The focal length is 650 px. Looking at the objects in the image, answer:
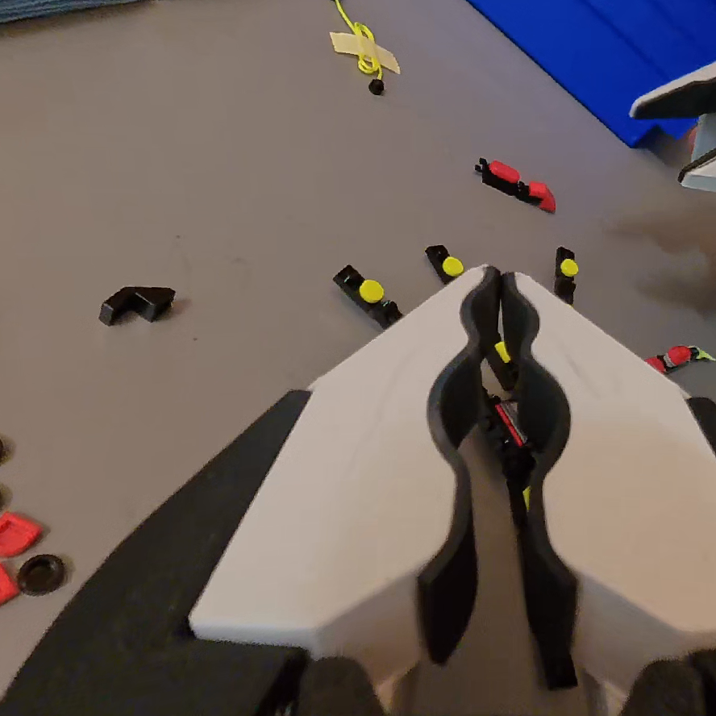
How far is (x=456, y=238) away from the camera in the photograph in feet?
0.90

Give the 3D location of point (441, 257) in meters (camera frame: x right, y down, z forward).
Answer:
(0.035, -0.040, 0.254)

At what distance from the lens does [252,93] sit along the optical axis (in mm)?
271

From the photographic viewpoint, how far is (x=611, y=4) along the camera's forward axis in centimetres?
34.8

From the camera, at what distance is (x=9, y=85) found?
0.23 m

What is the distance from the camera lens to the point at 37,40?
9.48 inches

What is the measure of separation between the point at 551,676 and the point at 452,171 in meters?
0.21

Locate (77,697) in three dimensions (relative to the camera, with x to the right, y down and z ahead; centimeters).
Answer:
(-2.4, 3.0, 6.8)

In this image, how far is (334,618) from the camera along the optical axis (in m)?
0.07

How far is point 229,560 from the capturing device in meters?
0.08

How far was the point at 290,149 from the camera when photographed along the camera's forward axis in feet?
0.86
